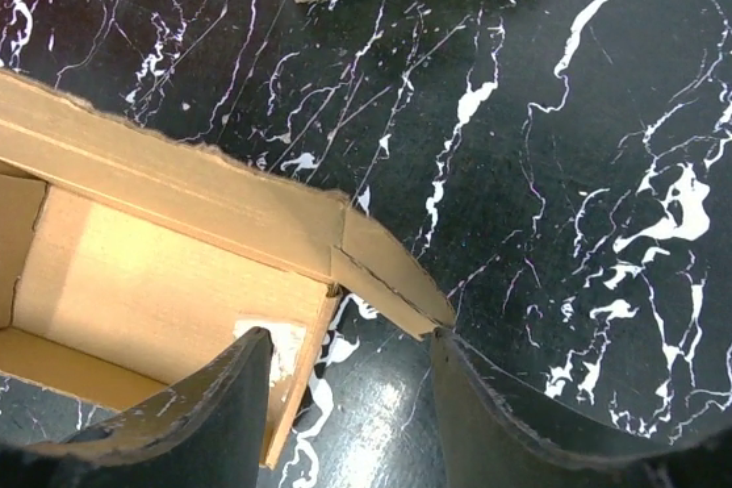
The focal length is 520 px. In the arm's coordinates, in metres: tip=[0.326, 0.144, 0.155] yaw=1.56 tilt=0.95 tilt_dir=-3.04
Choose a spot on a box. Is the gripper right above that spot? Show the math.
Box: at (112, 251)
Where the gripper would land: (395, 329)
Offset right in the picture: about -0.158 m
Offset up in the picture: about 0.045 m
Picture right, in the arm's axes = (cos(yaw), sin(yaw)) = (cos(1.56), sin(1.56)) = (0.011, 1.000)
Picture up, in the arm's axes = (-sin(yaw), cos(yaw)) = (-1.000, 0.011)
Move = offset right * picture right + offset up * picture up = -0.158 * (0.011, 1.000) + 0.045 * (-1.000, 0.011) = (-0.047, -0.158) m
New position = tip + move = (0.326, 0.144) + (-0.047, -0.158) = (0.279, -0.014) m
Length of the move = sqrt((-0.047)^2 + (-0.158)^2) = 0.165 m
Lined up (within 0.02 m)? 0.165 >= 0.02, so no
